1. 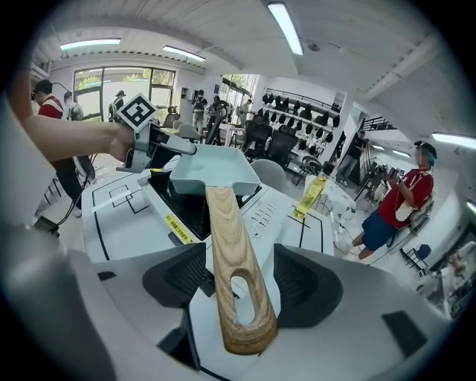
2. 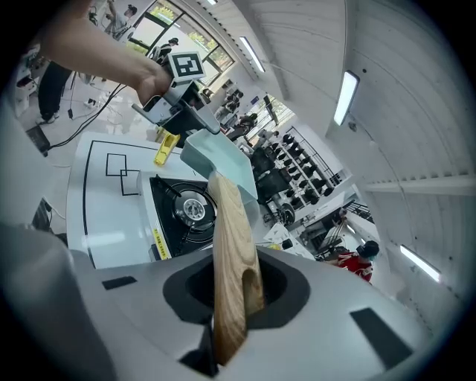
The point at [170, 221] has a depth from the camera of 9.3 inches.
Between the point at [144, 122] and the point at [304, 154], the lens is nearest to the point at [144, 122].
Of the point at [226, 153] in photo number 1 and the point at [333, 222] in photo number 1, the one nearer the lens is the point at [226, 153] in photo number 1.
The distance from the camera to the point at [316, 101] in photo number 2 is 81.2 inches.
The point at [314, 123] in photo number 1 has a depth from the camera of 82.8 inches.
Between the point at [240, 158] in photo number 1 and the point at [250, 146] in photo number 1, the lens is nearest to the point at [240, 158] in photo number 1.
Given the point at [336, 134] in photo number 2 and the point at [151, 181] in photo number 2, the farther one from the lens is the point at [336, 134] in photo number 2.
